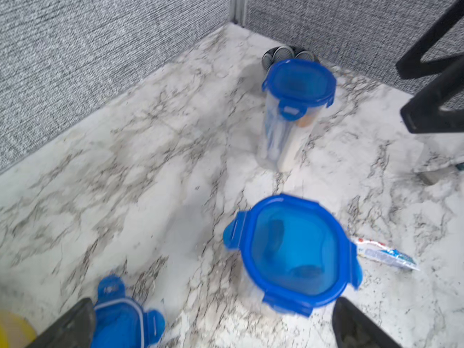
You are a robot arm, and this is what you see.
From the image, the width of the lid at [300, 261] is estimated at 3.2in.
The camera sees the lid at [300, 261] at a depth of 7.1in.
